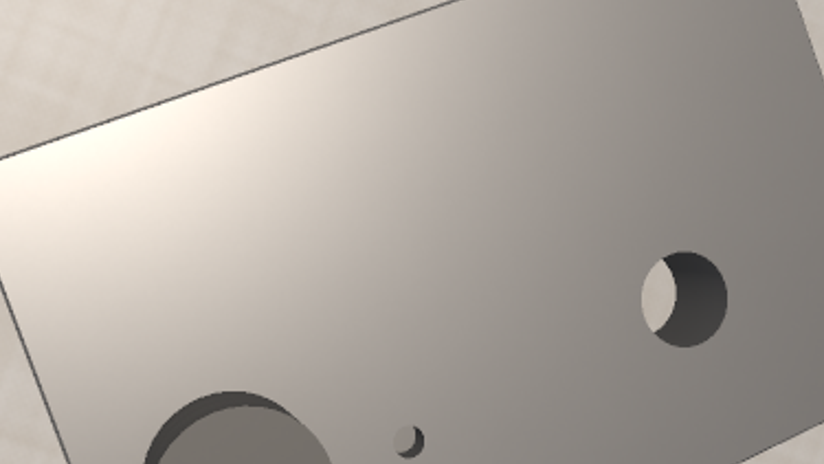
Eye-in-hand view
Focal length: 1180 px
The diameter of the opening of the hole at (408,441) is 0.5 cm.
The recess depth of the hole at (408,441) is 0.4 cm.
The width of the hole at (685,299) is 1.4 cm.
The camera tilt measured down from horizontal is 74°.
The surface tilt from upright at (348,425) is 90°.
